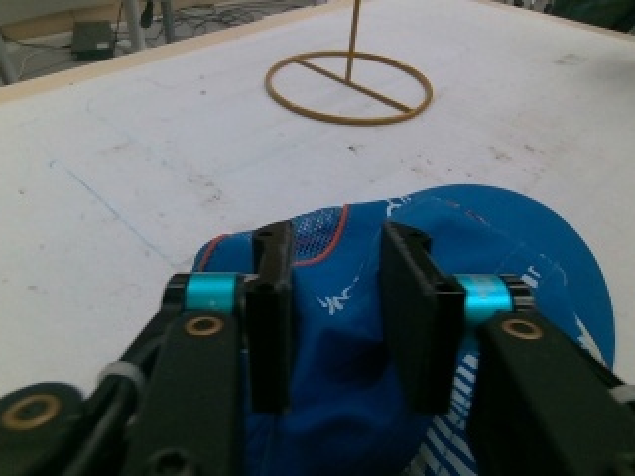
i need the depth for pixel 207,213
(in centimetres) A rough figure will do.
Relative to the camera, pixel 207,213 sits at a depth of 27 centimetres.
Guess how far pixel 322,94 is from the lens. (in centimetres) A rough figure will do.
Seen from the camera, pixel 322,94 lies at a depth of 40 centimetres.
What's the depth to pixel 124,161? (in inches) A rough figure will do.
The camera is separated from pixel 124,161 by 12 inches.
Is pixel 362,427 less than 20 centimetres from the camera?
yes
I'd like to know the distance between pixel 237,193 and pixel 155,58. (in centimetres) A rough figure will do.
A string stretched from pixel 237,193 to pixel 155,58 would measure 26 centimetres.
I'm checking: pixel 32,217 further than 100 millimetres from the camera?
yes
